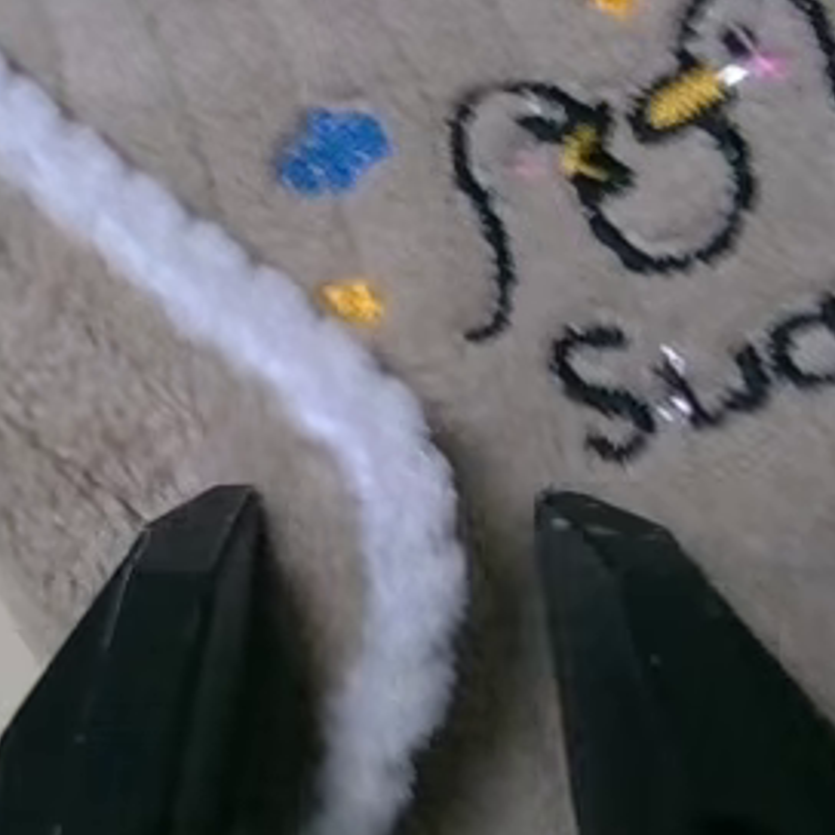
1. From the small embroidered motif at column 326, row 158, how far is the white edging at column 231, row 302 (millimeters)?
18 millimeters.
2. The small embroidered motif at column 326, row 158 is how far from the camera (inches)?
4.9 inches.
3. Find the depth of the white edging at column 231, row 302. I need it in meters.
0.124 meters.
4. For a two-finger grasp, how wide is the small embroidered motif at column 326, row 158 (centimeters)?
1.1 centimeters.
